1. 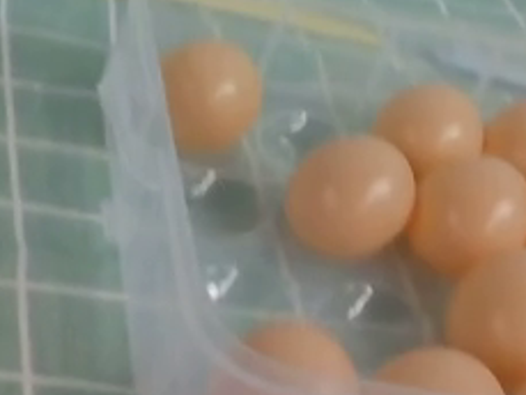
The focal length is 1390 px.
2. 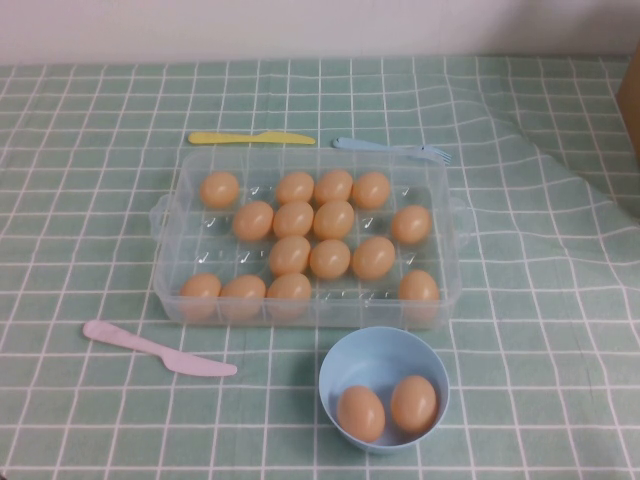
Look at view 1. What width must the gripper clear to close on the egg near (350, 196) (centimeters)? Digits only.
4.6
